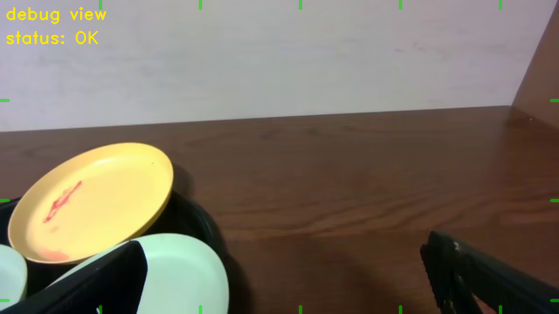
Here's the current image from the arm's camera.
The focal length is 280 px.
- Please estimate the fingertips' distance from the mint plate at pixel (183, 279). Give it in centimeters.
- Around 20.2 cm, I'd say.
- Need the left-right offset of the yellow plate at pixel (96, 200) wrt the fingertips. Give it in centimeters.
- I'd say 23.1 cm left.
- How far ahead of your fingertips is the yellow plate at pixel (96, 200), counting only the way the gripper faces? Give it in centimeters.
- 22.8 cm along the approach axis.
